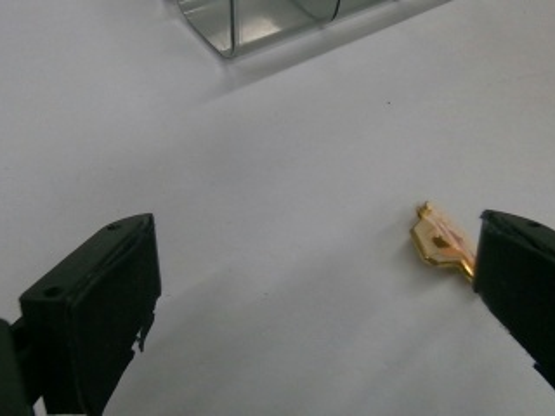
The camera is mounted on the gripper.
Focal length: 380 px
How far away does the box seen at (x=257, y=21) sit from the point where this was shot? Use cm. Just the number.
=> 20.3
How far away does the surface at (x=406, y=96) sit from the point where this was shot? Use cm. Just the number.
=> 18.4
How far away does the surface at (x=80, y=49) sit from the point where this was shot? Use cm. Just the number.
=> 18.5
How far away does the surface at (x=84, y=129) sit from the point where this was shot? Use cm. Just the number.
=> 15.9
How far away does the surface at (x=382, y=143) sit from the point where this was shot? Use cm. Just the number.
=> 16.7
How far away does the surface at (x=470, y=89) sit from the point where this was shot? Use cm. Just the number.
=> 19.0
what is distance of the surface at (x=84, y=47) to the camera
Use cm. Just the number.
=> 18.6
